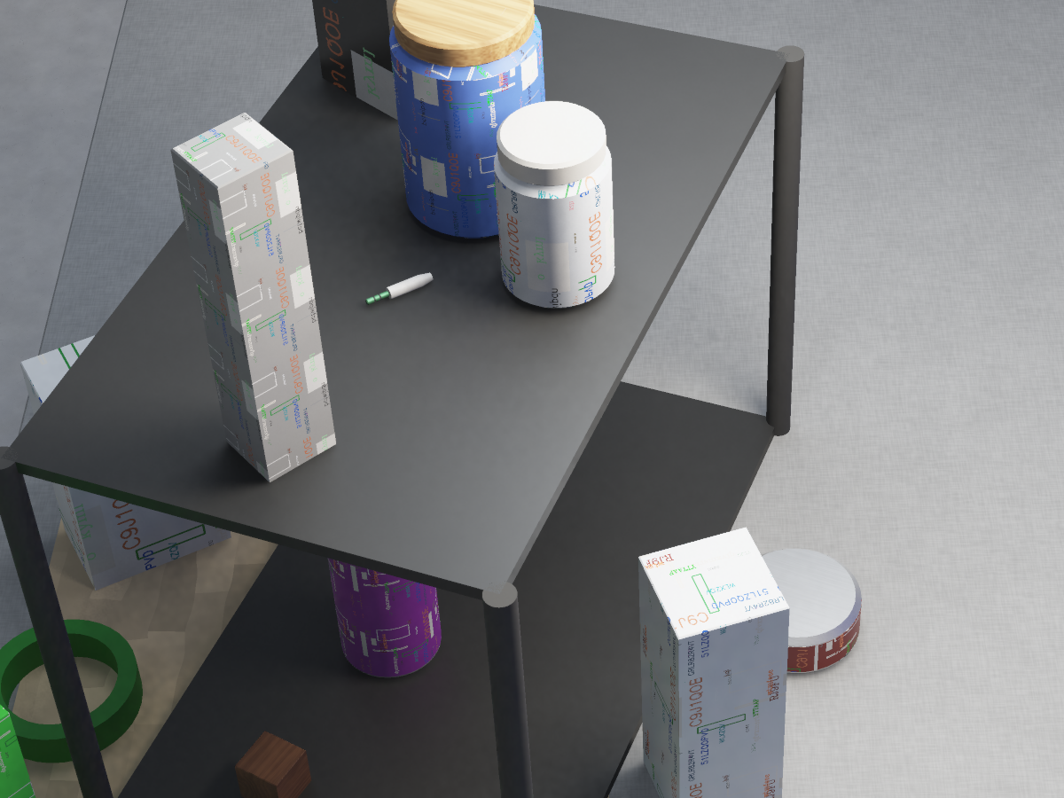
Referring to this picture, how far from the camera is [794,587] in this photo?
1568 mm

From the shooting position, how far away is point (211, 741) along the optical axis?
1532 mm

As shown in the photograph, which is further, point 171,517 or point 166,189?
point 166,189

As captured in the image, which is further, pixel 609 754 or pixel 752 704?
pixel 609 754

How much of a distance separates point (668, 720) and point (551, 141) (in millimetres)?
362

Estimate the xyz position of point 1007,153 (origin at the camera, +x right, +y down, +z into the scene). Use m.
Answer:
(0.384, -0.198, 1.937)

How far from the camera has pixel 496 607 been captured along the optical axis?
1179 millimetres

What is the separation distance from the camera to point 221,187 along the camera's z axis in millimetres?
1112

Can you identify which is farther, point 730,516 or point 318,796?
point 730,516

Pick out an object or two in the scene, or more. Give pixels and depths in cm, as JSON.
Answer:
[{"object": "cube", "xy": [273, 769], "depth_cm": 147.5}, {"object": "plug", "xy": [402, 287], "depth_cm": 134.5}]

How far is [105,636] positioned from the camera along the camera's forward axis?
158.0cm

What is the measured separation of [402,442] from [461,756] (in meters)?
0.322

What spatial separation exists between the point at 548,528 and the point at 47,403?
1.492ft

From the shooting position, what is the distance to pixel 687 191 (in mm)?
1403

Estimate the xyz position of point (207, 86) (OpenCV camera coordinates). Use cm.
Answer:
(-27.8, -26.8, 205.4)

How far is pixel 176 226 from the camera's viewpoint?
1921 millimetres

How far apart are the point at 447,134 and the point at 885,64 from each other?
0.799 meters

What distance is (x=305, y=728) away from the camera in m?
1.537
